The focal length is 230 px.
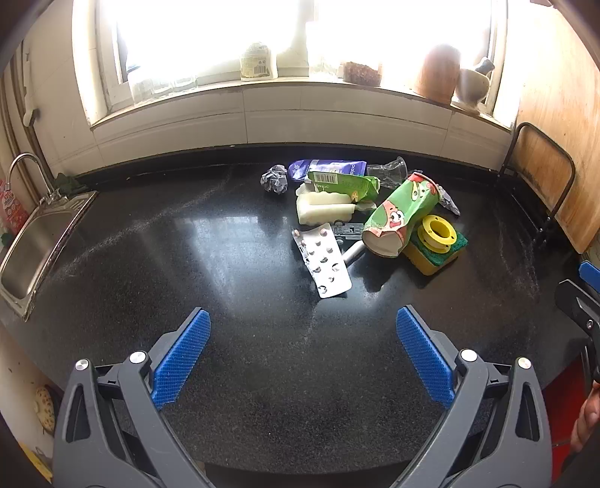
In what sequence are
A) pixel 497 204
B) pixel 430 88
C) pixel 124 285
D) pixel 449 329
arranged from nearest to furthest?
1. pixel 449 329
2. pixel 124 285
3. pixel 430 88
4. pixel 497 204

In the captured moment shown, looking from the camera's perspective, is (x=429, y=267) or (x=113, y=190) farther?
(x=113, y=190)

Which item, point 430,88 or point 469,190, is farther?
point 469,190

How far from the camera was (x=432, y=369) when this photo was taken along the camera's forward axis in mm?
69

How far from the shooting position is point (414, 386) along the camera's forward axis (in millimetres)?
187

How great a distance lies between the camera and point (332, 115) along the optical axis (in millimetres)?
408

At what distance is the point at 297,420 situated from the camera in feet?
0.559

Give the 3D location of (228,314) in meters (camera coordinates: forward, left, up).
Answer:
(0.245, 0.082, -0.081)

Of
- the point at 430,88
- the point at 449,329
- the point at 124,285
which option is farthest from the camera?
the point at 430,88

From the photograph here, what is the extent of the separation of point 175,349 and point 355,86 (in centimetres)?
47.0

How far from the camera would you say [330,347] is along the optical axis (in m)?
0.222

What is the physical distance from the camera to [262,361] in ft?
0.693

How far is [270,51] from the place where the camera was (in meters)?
0.332

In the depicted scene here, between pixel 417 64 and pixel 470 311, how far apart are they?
0.478 metres

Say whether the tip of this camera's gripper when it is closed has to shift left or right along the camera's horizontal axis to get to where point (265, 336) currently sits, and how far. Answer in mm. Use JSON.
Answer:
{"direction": "left", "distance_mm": 37}

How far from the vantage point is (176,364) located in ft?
0.242

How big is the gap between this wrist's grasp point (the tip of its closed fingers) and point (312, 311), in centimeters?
12.9

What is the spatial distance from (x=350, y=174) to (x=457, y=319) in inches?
10.77

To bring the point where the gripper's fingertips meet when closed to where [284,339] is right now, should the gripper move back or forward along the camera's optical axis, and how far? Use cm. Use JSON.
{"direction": "forward", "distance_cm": 9.8}

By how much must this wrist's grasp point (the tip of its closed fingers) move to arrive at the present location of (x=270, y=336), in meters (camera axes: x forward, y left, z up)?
(0.100, 0.032, -0.065)

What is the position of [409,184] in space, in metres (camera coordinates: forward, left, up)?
(0.292, -0.153, 0.082)

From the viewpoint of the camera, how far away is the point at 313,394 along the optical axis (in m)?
0.189

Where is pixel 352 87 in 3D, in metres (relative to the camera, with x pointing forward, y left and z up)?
(0.361, -0.099, 0.297)

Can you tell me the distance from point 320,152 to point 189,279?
350 mm

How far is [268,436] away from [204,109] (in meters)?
0.537

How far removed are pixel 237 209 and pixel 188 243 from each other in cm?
9.9

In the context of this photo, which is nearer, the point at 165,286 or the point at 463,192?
the point at 165,286
